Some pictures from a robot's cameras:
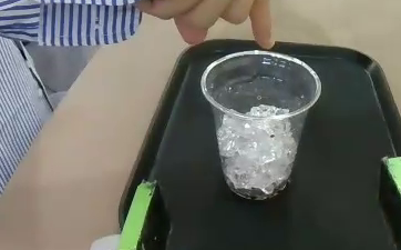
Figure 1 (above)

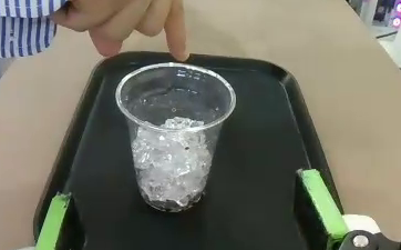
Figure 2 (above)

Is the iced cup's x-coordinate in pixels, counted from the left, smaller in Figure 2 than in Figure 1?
Yes.
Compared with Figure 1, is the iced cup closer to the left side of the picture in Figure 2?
Yes.
